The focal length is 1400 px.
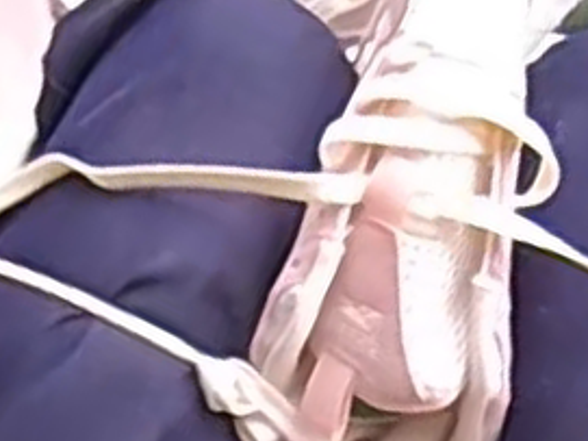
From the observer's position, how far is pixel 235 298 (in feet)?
1.437

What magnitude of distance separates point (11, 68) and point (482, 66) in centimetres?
22.0

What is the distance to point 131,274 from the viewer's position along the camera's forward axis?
43.8 centimetres

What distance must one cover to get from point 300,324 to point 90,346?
65 millimetres

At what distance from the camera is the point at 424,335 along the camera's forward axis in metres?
0.419

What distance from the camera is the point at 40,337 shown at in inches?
17.22

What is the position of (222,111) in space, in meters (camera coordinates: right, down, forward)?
(-0.022, -0.034, 0.448)

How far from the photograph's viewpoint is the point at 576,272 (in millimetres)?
438

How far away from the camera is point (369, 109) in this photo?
422 mm

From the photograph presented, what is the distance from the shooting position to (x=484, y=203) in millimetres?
418

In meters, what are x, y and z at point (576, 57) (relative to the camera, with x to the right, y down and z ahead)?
(0.099, -0.057, 0.484)

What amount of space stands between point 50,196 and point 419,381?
136 mm

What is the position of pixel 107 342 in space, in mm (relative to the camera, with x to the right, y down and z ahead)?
(-56, 37, 435)

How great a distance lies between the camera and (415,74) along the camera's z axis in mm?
419

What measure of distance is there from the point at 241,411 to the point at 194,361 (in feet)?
0.070

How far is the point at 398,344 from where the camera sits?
0.417 m

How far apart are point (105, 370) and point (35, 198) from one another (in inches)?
2.72
